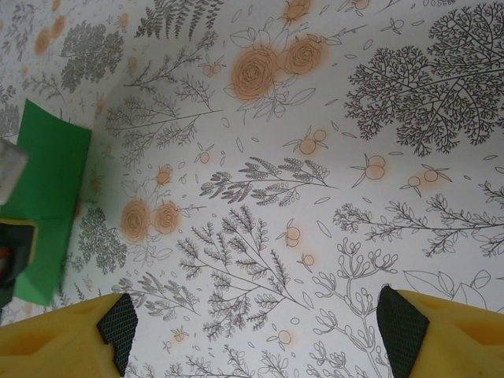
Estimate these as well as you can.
Query: Lateral offset, tool tip to the green paper seen at x=42, y=198, in centimeters?
Result: Left: 21.6 centimeters.
Query: Advance the TCP 50 centimeters along its approach direction: would it remain short of the green paper seen at x=42, y=198? Reply YES or NO.
Result: NO.
